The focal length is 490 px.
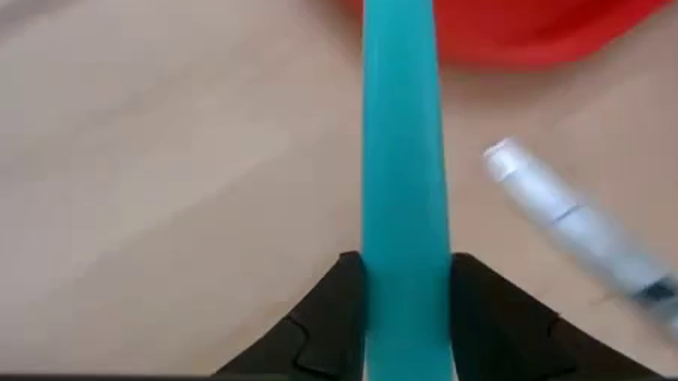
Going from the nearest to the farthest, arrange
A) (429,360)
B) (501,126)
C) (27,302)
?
(429,360), (27,302), (501,126)

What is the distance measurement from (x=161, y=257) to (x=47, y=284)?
0.038 m

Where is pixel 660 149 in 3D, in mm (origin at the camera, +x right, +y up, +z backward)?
(126, 16, -189)

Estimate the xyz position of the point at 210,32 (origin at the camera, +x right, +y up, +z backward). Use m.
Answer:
(-0.049, 0.060, -0.184)

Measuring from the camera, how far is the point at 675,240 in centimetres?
18.2

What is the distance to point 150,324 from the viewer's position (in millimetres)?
162

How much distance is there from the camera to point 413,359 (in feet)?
0.300

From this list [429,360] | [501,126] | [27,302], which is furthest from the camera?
[501,126]

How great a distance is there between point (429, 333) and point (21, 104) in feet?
0.540

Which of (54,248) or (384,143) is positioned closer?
(384,143)

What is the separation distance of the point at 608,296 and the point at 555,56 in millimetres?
94

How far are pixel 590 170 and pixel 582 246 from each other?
3.0cm

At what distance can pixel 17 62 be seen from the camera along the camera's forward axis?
17.6 centimetres

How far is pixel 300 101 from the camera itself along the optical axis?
18.2 cm

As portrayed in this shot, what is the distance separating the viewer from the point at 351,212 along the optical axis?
0.175 metres

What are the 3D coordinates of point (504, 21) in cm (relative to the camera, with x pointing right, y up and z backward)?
(6.6, 6.7, -19.3)

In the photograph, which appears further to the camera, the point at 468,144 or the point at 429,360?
the point at 468,144

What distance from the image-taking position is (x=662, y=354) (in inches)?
6.81

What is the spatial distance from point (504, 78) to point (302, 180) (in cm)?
8.9

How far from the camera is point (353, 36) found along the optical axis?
0.617ft

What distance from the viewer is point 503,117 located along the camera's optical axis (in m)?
0.186

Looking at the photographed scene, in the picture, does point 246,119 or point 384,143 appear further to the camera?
point 246,119

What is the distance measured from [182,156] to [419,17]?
0.342 ft
